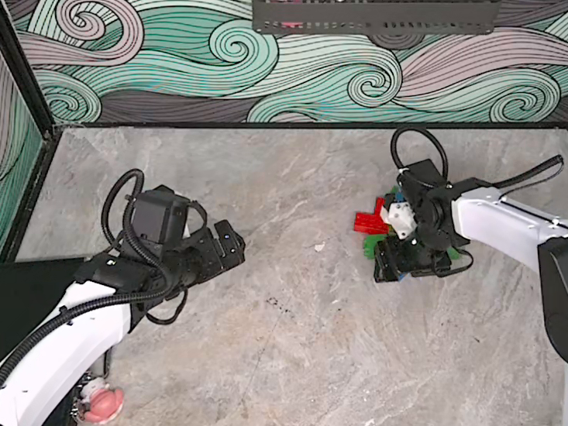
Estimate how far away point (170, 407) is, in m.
0.857
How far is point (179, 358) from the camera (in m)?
0.900
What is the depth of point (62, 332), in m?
0.518
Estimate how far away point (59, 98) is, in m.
1.224
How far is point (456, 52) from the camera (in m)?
1.147
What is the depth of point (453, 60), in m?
1.161
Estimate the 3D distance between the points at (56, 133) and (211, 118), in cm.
34.5
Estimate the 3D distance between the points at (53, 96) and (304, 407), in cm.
82.7
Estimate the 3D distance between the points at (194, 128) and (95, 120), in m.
0.229
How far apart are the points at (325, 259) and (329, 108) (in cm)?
37.2
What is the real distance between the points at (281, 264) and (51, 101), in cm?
63.2
